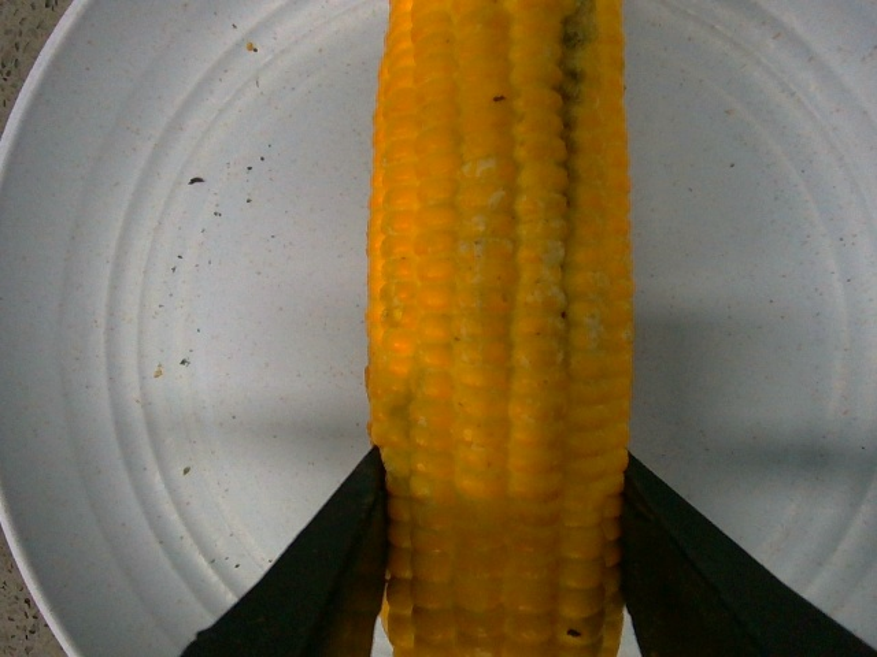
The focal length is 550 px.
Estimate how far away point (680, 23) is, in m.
0.12
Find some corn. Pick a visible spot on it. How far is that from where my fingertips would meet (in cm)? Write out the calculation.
Where the fingertips would meet: pixel (482, 457), depth ≈ 10.0 cm
Corn: pixel (500, 311), depth ≈ 7.9 cm
Forward = object depth - fingertip depth = 7.9 - 10.0 = -2.1 cm
Right of the fingertips ≈ 0.1 cm
Down from the fingertips ≈ -2.6 cm
Straight-line distance = sqrt(forward^2 + right^2 + down^2) = sqrt((-2.1)^2 + 0.1^2 + (-2.6)^2) = 3.3 cm
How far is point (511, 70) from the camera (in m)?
0.08
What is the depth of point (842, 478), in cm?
12.0
